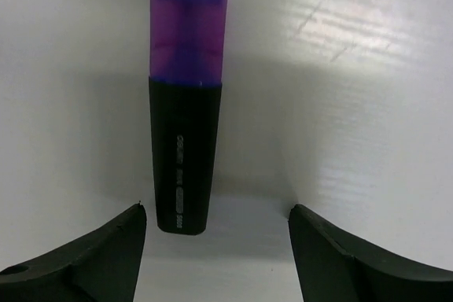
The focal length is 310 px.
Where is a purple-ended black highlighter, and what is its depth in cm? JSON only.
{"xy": [185, 131], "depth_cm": 11.5}
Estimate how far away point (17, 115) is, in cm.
13.6
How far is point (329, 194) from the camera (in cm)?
14.5
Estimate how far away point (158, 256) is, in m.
0.170
